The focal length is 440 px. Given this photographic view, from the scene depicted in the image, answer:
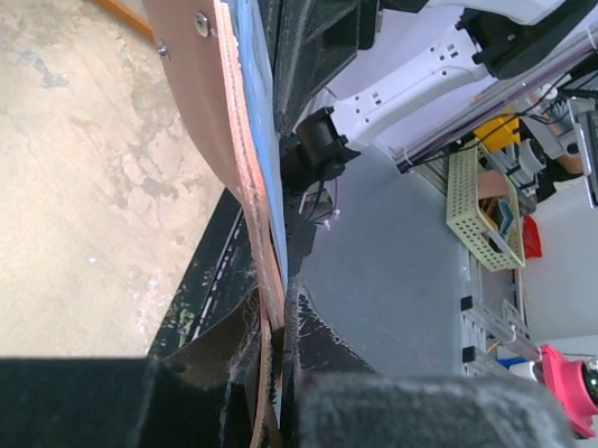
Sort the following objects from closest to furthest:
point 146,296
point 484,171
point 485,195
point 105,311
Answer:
point 105,311
point 146,296
point 485,195
point 484,171

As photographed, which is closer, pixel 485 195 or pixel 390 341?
pixel 390 341

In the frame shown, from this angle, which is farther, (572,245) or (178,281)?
(572,245)

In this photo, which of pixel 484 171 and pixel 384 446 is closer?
pixel 384 446

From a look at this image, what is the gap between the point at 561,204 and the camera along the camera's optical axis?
3.288 metres

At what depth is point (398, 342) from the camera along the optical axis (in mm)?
723

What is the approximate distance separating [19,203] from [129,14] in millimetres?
324

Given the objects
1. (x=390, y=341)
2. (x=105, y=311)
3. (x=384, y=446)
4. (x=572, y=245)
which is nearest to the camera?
(x=384, y=446)

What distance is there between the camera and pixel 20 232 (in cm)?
42.9

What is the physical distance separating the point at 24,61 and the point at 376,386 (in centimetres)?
60.5

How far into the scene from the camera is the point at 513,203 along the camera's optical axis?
1.137 meters

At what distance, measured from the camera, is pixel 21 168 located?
1.490ft

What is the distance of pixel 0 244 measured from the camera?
1.358 feet

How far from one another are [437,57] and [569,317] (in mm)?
2887

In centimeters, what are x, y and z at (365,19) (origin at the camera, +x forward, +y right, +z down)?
(20.5, 3.2, -9.8)

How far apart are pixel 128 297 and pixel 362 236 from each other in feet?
1.412

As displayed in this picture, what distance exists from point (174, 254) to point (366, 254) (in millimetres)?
358

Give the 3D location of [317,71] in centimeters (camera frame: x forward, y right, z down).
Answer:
(19.3, 0.8, -6.8)

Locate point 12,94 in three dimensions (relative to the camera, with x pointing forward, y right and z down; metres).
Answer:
(0.479, -0.317, -0.143)

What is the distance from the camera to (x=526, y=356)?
97.5cm

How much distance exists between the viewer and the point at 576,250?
9.824ft

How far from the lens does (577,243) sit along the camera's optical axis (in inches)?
118.57

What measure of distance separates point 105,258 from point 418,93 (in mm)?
411
